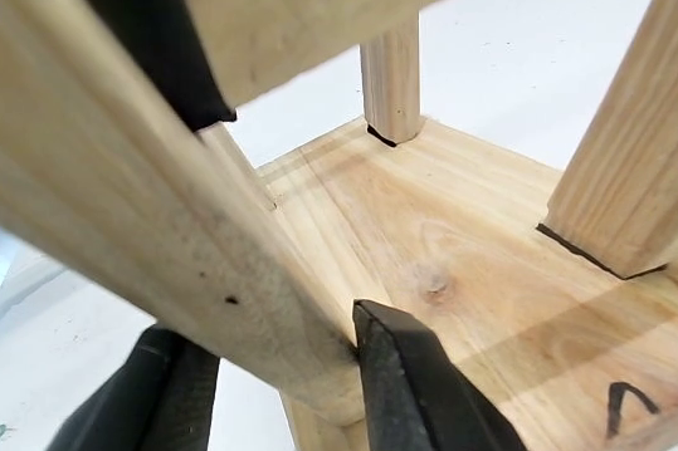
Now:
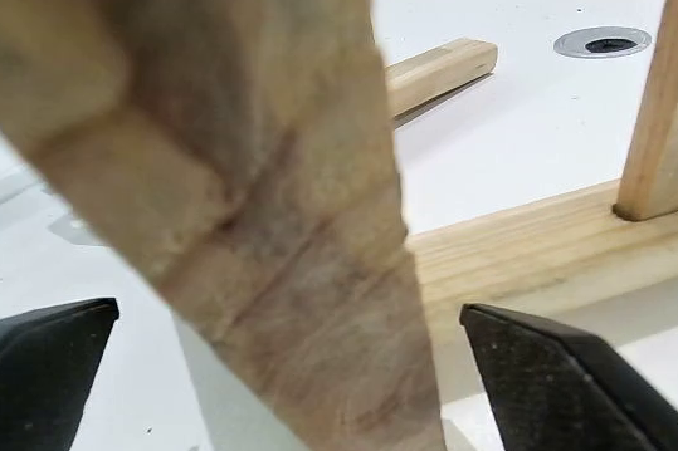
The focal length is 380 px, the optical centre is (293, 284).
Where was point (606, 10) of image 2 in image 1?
out of view
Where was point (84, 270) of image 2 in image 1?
hidden
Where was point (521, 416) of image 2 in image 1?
on the gripper
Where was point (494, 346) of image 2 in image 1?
on the gripper
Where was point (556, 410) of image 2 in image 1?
on the gripper
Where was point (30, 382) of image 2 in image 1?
on the gripper
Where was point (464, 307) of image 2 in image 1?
on the gripper
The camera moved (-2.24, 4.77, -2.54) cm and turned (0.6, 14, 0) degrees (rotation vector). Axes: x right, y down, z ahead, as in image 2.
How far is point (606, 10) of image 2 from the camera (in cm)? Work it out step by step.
In image 1: out of view, so can't triangulate
Estimated depth: about 31.7 cm
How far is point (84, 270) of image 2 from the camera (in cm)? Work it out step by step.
In image 1: hidden, so can't triangulate
Estimated depth: about 23.4 cm
